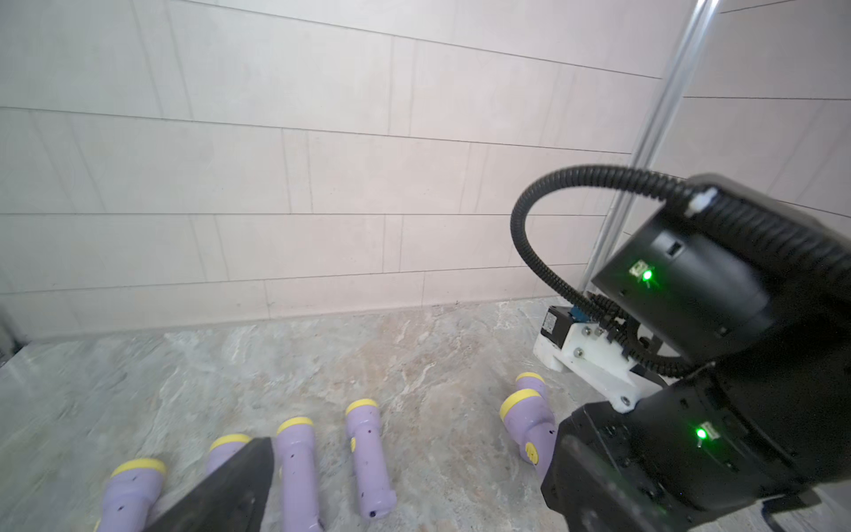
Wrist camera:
Q: Are your fingers closer to the held flashlight located at column 529, row 428 or the loose flashlight located at column 531, row 382? Reply in plain English.
A: Of the held flashlight located at column 529, row 428 and the loose flashlight located at column 531, row 382, the one with less distance to the fingertips is the held flashlight.
